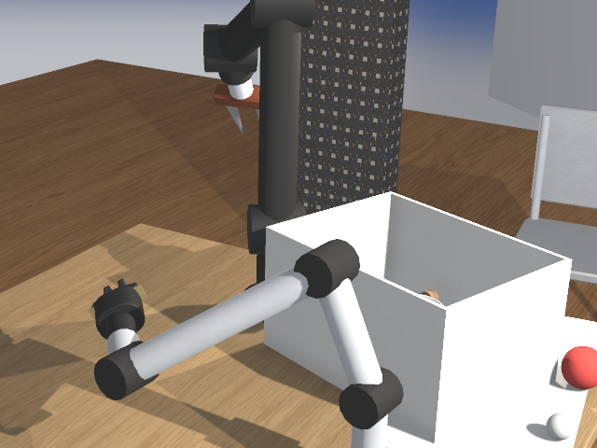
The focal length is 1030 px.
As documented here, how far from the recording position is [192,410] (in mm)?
1598

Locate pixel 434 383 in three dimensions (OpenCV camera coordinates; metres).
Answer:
(0.198, 0.231, 1.501)

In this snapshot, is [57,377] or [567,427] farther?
[57,377]

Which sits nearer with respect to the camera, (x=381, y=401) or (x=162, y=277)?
(x=381, y=401)

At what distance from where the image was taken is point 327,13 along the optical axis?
157.72 inches

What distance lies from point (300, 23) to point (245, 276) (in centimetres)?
57.3

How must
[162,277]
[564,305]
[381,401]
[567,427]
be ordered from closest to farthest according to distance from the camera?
1. [381,401]
2. [567,427]
3. [564,305]
4. [162,277]

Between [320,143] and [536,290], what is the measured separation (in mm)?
2658

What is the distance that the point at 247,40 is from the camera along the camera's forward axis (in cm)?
185.2

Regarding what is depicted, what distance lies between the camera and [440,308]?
1458mm

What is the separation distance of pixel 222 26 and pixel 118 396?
845mm

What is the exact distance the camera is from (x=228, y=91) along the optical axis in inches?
83.50

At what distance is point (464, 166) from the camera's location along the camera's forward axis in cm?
549.6

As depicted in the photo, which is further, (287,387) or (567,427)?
(287,387)

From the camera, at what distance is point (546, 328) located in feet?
5.397

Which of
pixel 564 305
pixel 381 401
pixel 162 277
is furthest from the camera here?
pixel 162 277

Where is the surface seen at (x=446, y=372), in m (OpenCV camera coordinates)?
(0.214, 0.216, 1.496)

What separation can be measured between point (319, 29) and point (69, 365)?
2.575m

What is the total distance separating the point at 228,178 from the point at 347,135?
1204mm

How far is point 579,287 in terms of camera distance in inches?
160.84

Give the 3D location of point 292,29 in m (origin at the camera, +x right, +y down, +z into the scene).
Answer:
(-0.010, -0.325, 1.721)

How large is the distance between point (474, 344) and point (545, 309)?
6.75 inches

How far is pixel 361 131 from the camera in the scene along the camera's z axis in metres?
4.092
